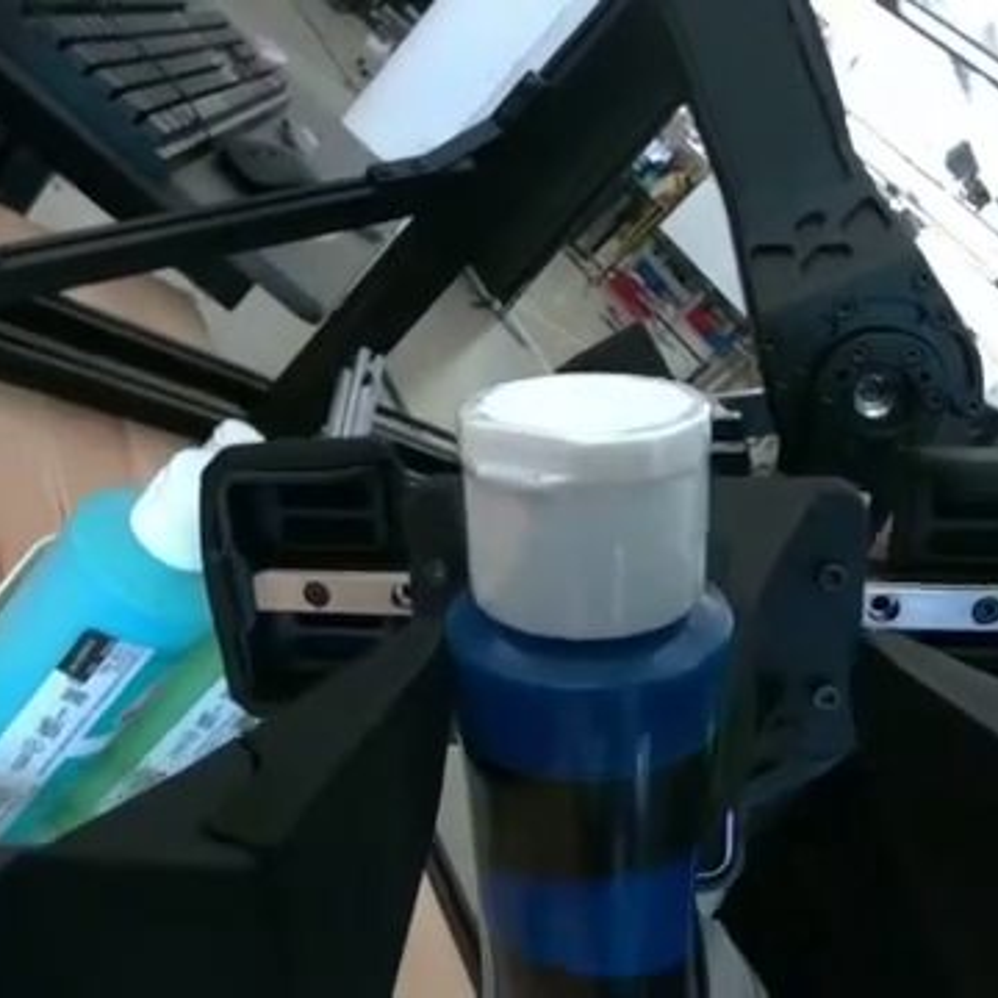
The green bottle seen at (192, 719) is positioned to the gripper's left.
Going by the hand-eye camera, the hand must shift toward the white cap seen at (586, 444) up.
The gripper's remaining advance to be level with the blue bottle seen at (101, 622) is twelve centimetres.
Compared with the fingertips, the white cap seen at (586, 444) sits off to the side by one centimetre to the left.
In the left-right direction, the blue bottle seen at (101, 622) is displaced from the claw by fourteen centimetres to the left.
